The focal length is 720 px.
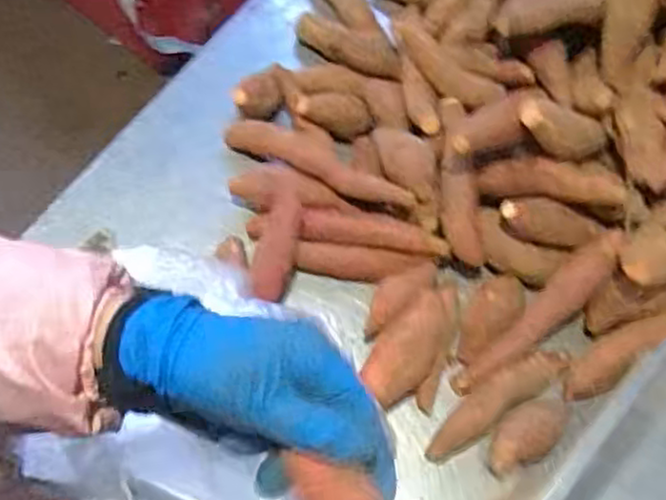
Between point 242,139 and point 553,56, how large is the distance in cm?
28.7

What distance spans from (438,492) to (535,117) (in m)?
0.307

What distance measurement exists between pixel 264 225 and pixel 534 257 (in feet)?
0.776

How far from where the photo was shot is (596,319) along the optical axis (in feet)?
2.030

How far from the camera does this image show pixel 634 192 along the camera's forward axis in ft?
1.866

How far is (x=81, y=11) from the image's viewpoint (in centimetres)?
161.8

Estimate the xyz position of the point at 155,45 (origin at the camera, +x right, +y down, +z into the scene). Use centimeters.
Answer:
(-39.3, -45.3, 158.8)

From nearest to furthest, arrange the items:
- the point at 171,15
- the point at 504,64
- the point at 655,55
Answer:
the point at 655,55
the point at 504,64
the point at 171,15

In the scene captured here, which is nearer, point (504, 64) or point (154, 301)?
point (154, 301)

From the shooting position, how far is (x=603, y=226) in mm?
591

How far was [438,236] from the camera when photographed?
0.617m

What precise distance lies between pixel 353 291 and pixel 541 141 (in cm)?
20.3

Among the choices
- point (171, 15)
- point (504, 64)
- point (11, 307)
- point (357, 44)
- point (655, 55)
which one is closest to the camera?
point (11, 307)

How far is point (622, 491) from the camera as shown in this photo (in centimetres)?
46.7

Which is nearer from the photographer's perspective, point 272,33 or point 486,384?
point 486,384

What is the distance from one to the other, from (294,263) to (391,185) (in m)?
0.110

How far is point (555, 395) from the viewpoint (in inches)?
23.85

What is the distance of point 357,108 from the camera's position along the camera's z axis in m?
0.676

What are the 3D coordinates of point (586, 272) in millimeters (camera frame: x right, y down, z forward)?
(207, 18, 583)

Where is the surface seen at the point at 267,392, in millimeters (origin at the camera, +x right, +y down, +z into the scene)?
(-31, 67, 337)

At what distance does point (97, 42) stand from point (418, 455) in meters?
1.395

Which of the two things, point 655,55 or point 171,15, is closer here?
point 655,55

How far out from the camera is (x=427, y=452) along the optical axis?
57.9 cm
